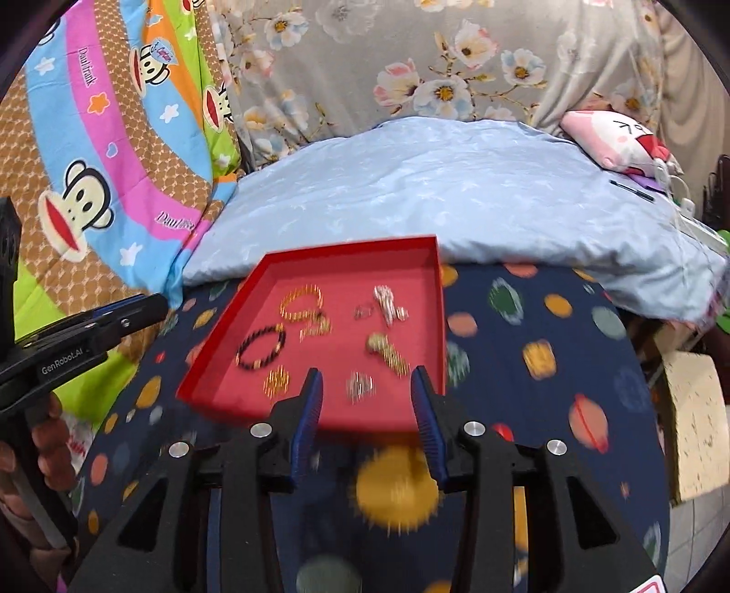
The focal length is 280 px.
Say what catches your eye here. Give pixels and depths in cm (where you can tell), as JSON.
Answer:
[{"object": "tray", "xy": [347, 249], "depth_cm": 36.0}, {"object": "silver pendant", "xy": [360, 386], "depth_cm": 25.1}, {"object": "monkey-print blanket", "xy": [105, 151]}, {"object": "beige box", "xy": [693, 419]}]

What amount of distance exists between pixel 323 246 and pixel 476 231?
0.672 feet

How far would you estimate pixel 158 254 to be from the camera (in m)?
0.439

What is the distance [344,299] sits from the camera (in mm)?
346

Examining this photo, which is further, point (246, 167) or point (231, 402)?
point (246, 167)

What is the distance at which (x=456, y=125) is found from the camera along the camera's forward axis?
32.12 inches

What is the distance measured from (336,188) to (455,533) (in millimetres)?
606

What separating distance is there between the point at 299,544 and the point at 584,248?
1.492 feet

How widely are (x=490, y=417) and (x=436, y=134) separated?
0.906 m

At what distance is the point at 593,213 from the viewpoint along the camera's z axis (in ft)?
1.151

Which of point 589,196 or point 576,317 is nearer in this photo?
point 576,317

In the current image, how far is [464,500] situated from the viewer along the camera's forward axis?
15.7 cm

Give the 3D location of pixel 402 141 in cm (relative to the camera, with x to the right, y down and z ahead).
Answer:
(11.8, -55.0, 81.9)

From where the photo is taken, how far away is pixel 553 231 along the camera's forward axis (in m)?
0.324

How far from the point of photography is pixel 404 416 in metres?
0.220

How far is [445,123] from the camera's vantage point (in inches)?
32.65

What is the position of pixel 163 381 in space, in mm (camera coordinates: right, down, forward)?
(-275, 101, 300)
